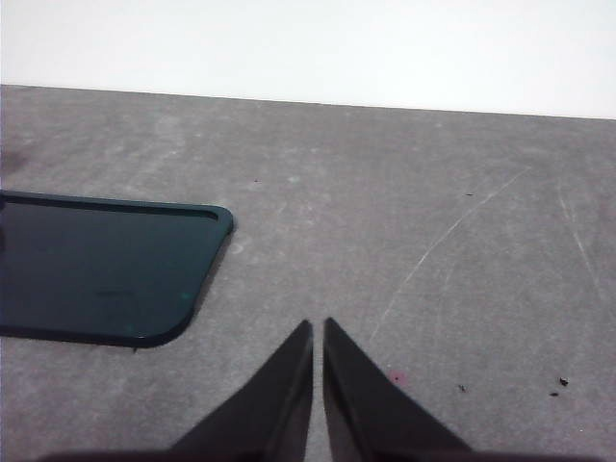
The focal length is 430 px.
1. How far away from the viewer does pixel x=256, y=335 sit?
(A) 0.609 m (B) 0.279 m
B
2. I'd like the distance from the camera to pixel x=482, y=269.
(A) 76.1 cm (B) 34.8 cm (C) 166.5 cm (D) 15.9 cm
B
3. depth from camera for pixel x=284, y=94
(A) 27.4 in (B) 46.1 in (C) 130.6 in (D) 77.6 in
A
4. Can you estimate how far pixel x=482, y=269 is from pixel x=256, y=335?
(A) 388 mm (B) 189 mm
B
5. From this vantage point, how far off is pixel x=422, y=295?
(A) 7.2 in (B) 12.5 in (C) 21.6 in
B
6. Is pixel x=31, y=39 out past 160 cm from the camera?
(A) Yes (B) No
B
